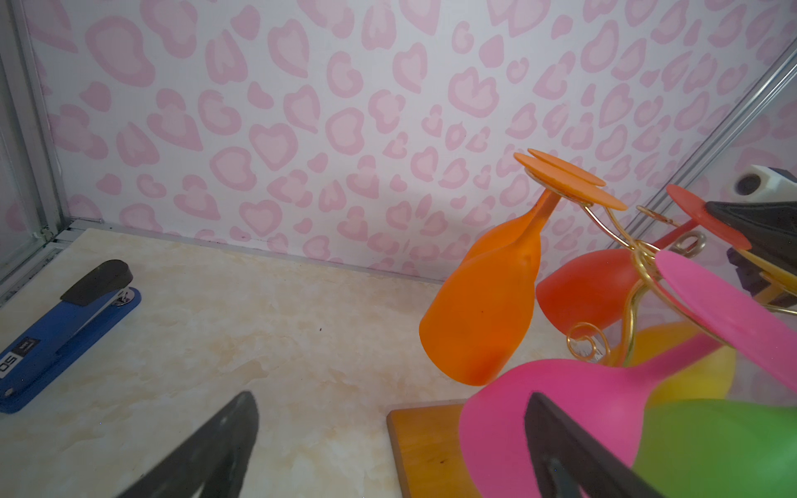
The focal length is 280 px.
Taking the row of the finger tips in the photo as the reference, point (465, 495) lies below it.
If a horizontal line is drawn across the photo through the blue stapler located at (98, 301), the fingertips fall below it.
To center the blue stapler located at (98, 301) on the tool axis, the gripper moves 0.320 m to the left and 0.100 m down.
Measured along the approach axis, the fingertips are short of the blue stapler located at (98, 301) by 0.195 m.
